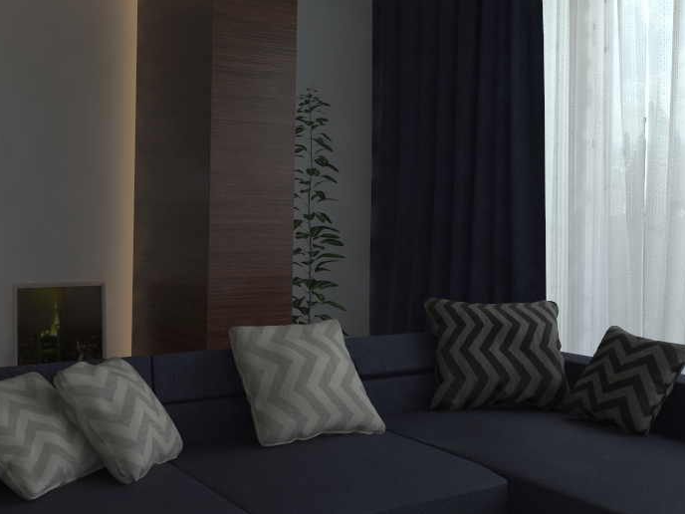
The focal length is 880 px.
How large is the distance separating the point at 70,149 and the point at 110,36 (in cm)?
69

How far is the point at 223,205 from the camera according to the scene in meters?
4.22

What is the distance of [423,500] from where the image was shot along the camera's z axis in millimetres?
2545

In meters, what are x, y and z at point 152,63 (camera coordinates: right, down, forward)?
(-1.03, -1.06, 4.80)

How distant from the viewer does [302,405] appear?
9.97 feet

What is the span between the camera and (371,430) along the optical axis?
3171 mm

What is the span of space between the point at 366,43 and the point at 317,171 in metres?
1.34

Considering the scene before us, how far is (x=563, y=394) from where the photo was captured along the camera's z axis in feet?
11.7

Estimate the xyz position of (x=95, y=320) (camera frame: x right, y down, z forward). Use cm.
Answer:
(-139, 35, 508)

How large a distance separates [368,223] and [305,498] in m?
3.54

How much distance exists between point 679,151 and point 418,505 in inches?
87.8

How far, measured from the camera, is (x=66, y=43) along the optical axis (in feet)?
16.2

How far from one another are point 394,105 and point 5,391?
3.64 metres

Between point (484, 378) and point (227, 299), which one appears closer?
point (484, 378)

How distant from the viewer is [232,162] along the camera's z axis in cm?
423

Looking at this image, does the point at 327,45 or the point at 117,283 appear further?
the point at 327,45

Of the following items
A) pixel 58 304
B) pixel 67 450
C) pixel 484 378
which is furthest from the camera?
pixel 58 304

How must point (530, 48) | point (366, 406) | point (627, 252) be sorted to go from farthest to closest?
point (530, 48)
point (627, 252)
point (366, 406)

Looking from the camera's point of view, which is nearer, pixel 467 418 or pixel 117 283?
pixel 467 418

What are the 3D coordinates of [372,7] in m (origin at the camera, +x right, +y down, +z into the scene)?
(0.20, -1.68, 5.85)

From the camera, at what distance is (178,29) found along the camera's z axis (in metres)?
4.48

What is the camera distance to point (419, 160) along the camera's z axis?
5419 millimetres

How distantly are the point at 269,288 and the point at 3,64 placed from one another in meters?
1.92
